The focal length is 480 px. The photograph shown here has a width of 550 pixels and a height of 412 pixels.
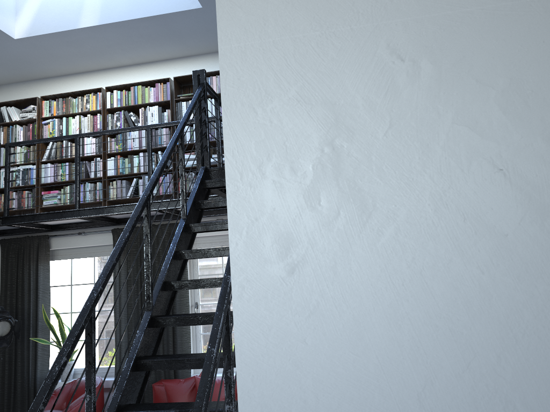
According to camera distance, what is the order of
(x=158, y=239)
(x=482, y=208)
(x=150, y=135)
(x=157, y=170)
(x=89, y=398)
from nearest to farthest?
(x=482, y=208) < (x=89, y=398) < (x=157, y=170) < (x=150, y=135) < (x=158, y=239)

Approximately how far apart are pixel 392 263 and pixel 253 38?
522 millimetres

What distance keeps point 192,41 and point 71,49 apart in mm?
1456

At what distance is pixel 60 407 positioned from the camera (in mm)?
5215

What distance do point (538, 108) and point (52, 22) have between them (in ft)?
18.5

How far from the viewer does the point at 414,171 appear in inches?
34.2

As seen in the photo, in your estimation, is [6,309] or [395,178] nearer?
[395,178]

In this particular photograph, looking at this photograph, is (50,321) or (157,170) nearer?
(157,170)

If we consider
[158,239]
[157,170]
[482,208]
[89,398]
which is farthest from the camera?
[158,239]

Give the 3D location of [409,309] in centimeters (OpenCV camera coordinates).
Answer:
(24, 22, 83)

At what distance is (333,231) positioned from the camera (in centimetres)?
88

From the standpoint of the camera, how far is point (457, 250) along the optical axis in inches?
32.8

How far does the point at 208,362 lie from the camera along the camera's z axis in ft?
5.15

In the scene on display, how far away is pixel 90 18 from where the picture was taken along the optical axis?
17.3ft

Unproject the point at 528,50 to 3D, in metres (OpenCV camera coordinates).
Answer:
(0.46, -0.25, 0.87)

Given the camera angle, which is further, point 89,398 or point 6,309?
point 6,309

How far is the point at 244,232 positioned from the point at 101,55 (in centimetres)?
572

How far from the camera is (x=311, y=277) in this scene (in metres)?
0.87

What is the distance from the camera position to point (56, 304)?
239 inches

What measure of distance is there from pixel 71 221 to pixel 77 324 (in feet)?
14.3

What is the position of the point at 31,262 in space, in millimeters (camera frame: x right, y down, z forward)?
(-3054, 943, 5968)

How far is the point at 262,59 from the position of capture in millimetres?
957

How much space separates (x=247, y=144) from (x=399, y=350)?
0.47 m
